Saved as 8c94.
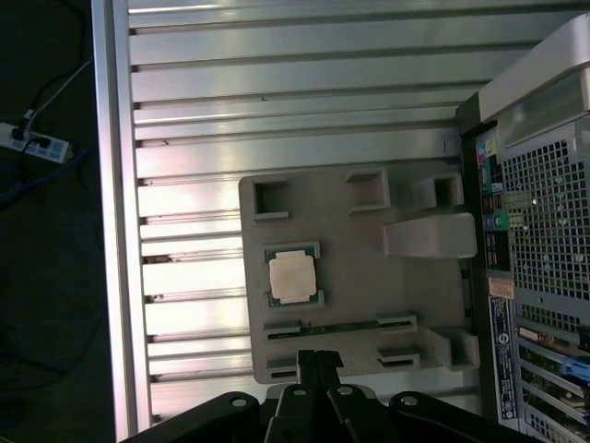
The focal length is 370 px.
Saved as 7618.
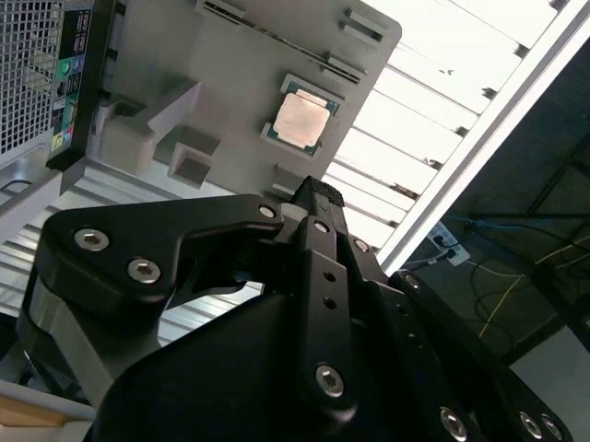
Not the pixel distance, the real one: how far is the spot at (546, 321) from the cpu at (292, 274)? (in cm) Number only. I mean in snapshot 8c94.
21.4

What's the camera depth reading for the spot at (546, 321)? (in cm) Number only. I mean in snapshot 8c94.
28.9

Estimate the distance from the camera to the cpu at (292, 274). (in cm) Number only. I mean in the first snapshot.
35.0

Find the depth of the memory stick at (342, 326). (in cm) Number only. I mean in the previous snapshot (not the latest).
36.0

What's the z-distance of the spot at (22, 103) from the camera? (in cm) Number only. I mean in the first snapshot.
118.0

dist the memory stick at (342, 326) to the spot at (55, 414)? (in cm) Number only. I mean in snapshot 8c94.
124.0

